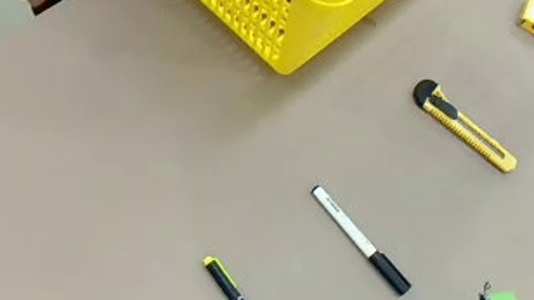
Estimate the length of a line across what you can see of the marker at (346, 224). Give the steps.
Physical size ≈ 13.7 cm
Edges: (314, 187), (406, 291)
Size in the image = √((406 - 314)² + (291 - 187)²) = 139 px
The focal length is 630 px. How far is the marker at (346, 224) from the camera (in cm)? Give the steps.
Depth = focal length · physical size / size in the image = 630 · 13.7 / 139 = 62.1 cm
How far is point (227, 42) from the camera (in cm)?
68.5
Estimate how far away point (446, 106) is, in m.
0.68
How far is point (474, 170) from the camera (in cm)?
66.7
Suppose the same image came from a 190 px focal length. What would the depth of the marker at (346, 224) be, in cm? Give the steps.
Depth = focal length · physical size / size in the image = 190 · 13.7 / 139 = 18.7 cm
